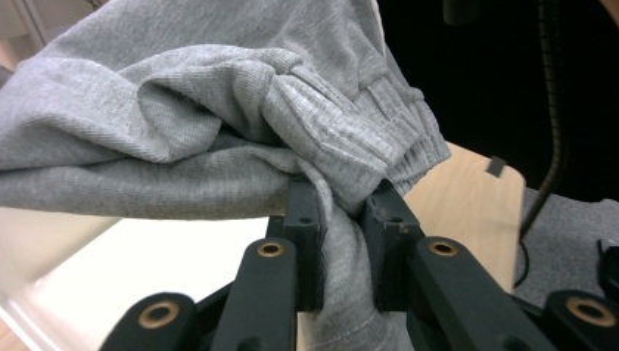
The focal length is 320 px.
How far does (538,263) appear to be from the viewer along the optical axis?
1131mm

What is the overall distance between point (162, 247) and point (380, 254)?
0.987 ft

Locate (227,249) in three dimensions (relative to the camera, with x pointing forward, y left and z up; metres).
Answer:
(0.331, 0.085, -0.077)

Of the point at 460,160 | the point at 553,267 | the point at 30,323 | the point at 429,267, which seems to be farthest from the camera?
the point at 553,267

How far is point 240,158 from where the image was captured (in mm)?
101

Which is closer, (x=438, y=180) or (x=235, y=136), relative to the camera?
(x=235, y=136)

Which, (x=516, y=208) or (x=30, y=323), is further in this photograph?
(x=516, y=208)

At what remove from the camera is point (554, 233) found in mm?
1238

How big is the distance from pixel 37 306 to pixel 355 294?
0.318 m

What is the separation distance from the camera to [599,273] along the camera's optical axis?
0.382m

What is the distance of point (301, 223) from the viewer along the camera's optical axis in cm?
7.6

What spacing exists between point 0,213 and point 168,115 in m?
0.259

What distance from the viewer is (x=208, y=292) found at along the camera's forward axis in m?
0.298

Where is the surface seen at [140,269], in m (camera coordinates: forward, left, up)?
(0.306, 0.162, -0.090)

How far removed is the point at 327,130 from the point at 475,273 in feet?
0.165

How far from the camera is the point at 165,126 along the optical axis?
0.316 feet

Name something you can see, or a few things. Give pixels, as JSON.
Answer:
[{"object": "grey sweatpants", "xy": [220, 115]}]

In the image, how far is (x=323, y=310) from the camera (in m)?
0.080
